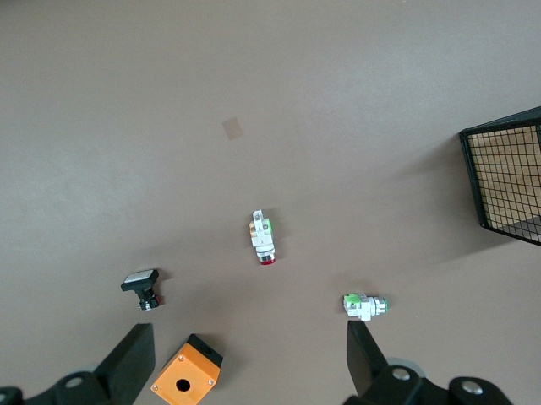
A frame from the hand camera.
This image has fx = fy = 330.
Is the red button near [263, 240] or the white-and-green button near [366, 304] located farther from the gripper's fingertips?
A. the red button
B. the white-and-green button
B
In this image, should the gripper shift left or right to narrow the gap between itself and the orange box near [187, 376]?
A. left
B. right
A
what's the camera-frame offset from the black button near [142, 286] to the orange box near [187, 376] (left/right, up/down, forward/back)?
A. left 7.3 cm, down 13.4 cm and back 1.5 cm
B. left 7.3 cm, up 13.4 cm and back 1.5 cm
C. right 7.3 cm, up 13.4 cm and back 1.5 cm
D. right 7.3 cm, down 13.4 cm and back 1.5 cm
D
